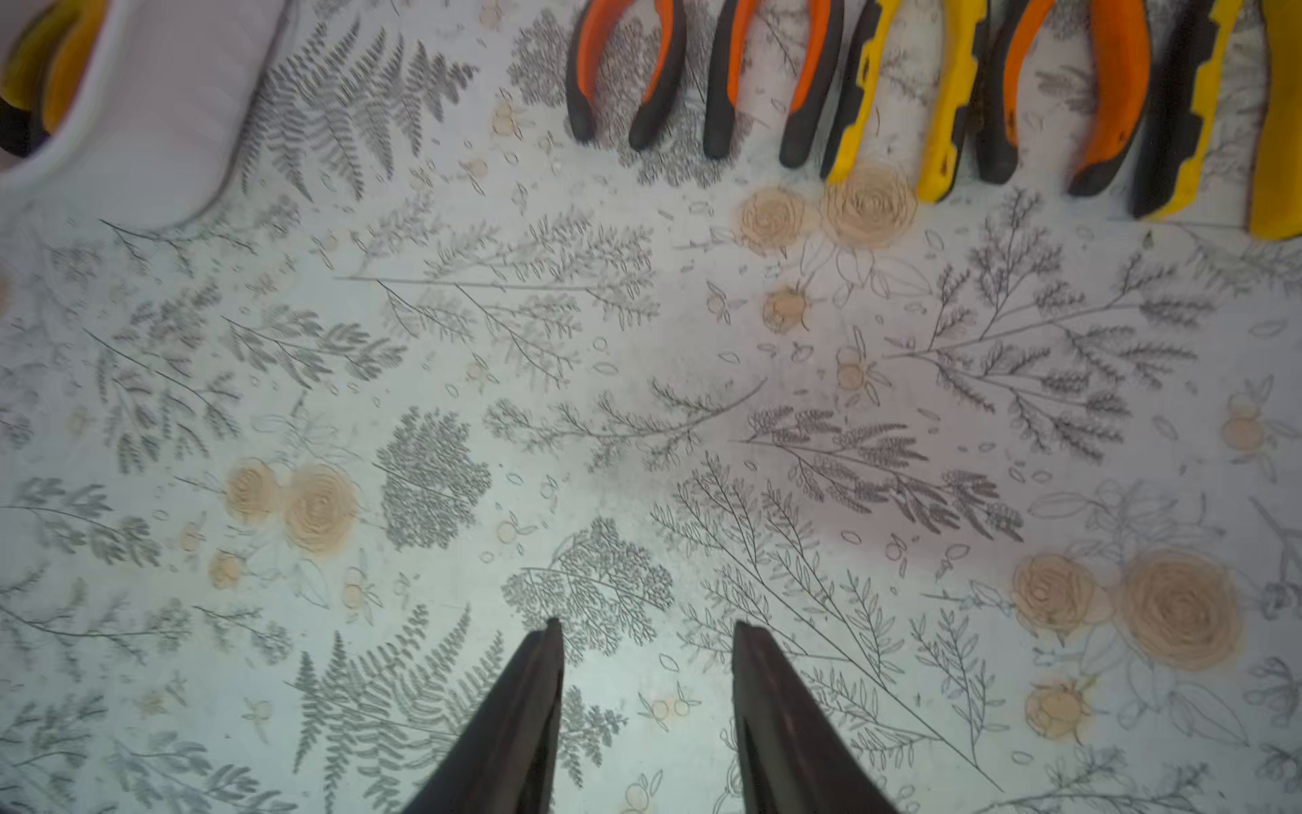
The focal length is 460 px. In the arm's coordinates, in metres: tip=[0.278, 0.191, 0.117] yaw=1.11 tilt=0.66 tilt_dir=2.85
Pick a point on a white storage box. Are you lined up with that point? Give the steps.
White storage box: pixel (137, 154)
Where the gripper would land, going straight down: (672, 573)
Error right in the picture ≈ -0.243 m
Error up in the picture ≈ 0.172 m
Picture right, in the arm's axes = (cos(yaw), sin(yaw)) = (cos(1.11), sin(1.11)) = (0.445, 0.896)
Picture up, in the arm's axes = (-sin(yaw), cos(yaw)) = (-0.896, 0.445)
Move = error right × picture right + error up × picture up = -0.243 × (0.445, 0.896) + 0.172 × (-0.896, 0.445) = (-0.262, -0.141) m
Goal = tip + move = (0.278, 0.191) + (-0.262, -0.141) = (0.016, 0.050) m
Distance to move = √((-0.262)² + (-0.141)²) = 0.298 m
Lined up (within 0.02 m)? 0.298 ≥ 0.02, so no
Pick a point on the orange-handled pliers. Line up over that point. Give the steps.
Orange-handled pliers: pixel (1119, 52)
Where the gripper would land, going straight down: (672, 573)
Error right in the picture ≈ 0.176 m
Error up in the picture ≈ 0.190 m
Picture right, in the arm's axes = (cos(yaw), sin(yaw)) = (cos(1.11), sin(1.11)) = (0.445, 0.896)
Picture up, in the arm's axes = (-sin(yaw), cos(yaw)) = (-0.896, 0.445)
Move = error right × picture right + error up × picture up = 0.176 × (0.445, 0.896) + 0.190 × (-0.896, 0.445) = (-0.092, 0.242) m
Goal = tip + move = (0.278, 0.191) + (-0.092, 0.242) = (0.186, 0.433) m
Distance to move = √((-0.092)² + 0.242²) = 0.259 m
Lined up before moving (within 0.02 m)? 0.259 ≥ 0.02, so no
